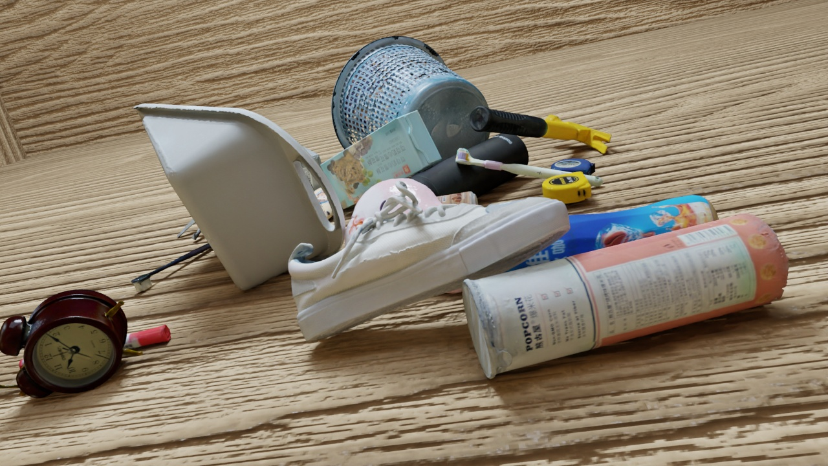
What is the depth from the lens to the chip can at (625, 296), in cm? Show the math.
Edge pixels: (469, 331), (786, 255)
Real span across the line of sight ≈ 23.3 cm
Span in the image = √((786 - 469)² + (331 - 255)²) = 326 px
Focal length ≈ 590 px
Depth = focal length × real span / span in the image = 590 × 23.3 / 326 = 42.2 cm
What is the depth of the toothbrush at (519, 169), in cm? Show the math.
Edge pixels: (456, 155), (602, 184)
Real span across the line of sight ≈ 19.1 cm
Span in the image = √((602 - 456)² + (184 - 155)²) = 149 px
Depth = focal length × real span / span in the image = 590 × 19.1 / 149 = 75.6 cm
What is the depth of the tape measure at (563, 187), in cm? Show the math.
Edge pixels: (542, 191), (591, 185)
Real span across the line of sight ≈ 6.0 cm
Span in the image = √((591 - 542)² + (191 - 185)²) = 49 px
Depth = focal length × real span / span in the image = 590 × 6.0 / 49 = 72.2 cm
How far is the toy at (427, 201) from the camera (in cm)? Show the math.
Edge pixels: (344, 233), (474, 194)
Real span across the line of sight ≈ 13.6 cm
Span in the image = √((474 - 344)² + (233 - 194)²) = 136 px
Depth = focal length × real span / span in the image = 590 × 13.6 / 136 = 59.0 cm
